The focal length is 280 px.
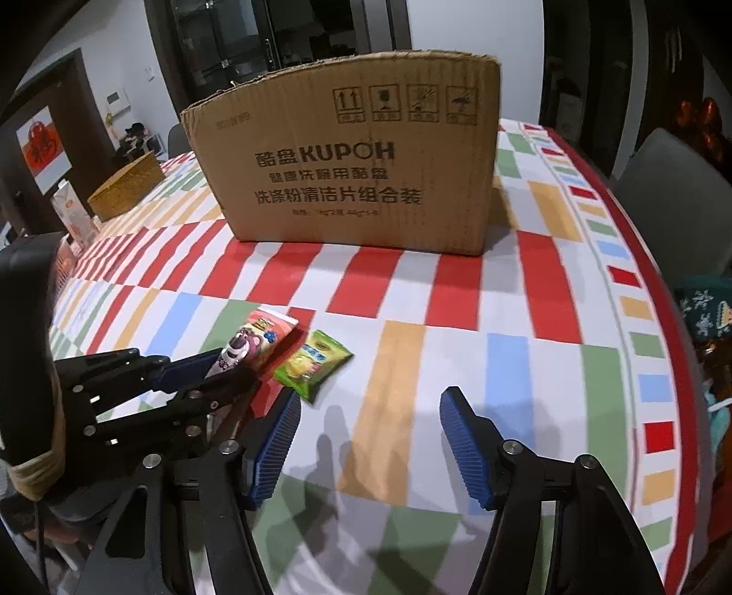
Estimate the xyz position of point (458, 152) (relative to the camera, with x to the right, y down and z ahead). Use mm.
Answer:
(53, -98, 144)

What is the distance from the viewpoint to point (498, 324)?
177 millimetres

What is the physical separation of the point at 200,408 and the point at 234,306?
11.8 cm

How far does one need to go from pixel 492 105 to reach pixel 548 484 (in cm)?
17.5

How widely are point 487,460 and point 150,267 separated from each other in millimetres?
401

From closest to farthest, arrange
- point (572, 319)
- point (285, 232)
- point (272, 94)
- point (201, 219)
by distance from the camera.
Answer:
point (272, 94)
point (572, 319)
point (285, 232)
point (201, 219)

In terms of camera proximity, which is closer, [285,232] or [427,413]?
[427,413]

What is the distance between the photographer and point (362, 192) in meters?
0.19

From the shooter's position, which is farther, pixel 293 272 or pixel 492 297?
pixel 293 272

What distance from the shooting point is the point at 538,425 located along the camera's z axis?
0.13 metres

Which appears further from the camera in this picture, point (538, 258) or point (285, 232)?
point (285, 232)

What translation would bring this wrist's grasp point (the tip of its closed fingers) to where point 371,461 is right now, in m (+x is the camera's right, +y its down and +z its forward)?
(0.000, 0.042, 0.009)

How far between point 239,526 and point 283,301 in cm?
17.9

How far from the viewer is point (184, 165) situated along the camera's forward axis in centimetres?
56.8

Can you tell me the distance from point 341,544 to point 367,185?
0.22 meters

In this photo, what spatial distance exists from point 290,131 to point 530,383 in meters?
0.22

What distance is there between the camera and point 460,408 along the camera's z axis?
0.335 ft

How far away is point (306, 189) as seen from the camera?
0.20 metres

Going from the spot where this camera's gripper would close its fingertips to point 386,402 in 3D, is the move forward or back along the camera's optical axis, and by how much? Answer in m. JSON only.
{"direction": "forward", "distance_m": 0.028}

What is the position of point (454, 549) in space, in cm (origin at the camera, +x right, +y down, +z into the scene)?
(4.3, 11.9, 10.2)

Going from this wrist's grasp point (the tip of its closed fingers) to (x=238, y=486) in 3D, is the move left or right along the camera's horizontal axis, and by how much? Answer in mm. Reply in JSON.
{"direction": "left", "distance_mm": 39}

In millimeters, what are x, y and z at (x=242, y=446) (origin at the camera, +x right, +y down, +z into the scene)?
(-42, 43, 78)

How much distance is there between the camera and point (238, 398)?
0.17 m

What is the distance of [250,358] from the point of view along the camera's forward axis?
0.17 metres

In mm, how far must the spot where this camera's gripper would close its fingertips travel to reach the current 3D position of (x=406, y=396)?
36

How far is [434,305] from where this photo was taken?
0.19 metres

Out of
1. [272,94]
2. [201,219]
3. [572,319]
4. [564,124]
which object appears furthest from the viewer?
[564,124]
